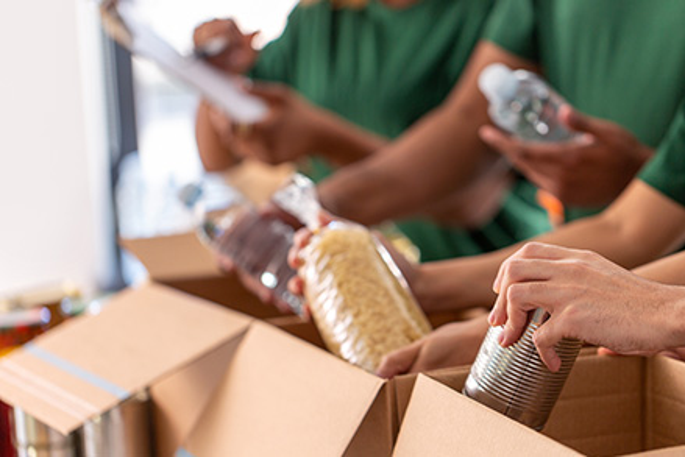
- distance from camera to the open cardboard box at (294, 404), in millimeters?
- 1320mm.
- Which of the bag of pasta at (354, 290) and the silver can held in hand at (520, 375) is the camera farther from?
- The bag of pasta.
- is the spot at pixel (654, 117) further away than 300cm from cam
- No.
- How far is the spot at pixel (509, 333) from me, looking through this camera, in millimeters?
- 1214mm.
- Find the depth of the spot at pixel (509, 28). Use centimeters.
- 213.4cm.
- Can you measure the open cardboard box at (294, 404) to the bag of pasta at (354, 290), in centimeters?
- 16.6cm.
